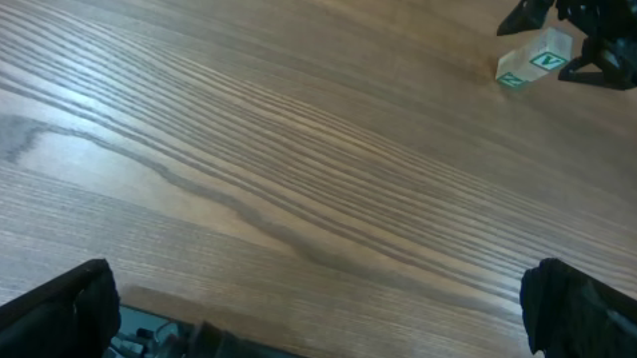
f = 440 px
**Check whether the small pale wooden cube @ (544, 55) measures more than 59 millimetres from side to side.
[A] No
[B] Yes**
A

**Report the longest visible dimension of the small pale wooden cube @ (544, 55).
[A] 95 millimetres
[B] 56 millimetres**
A

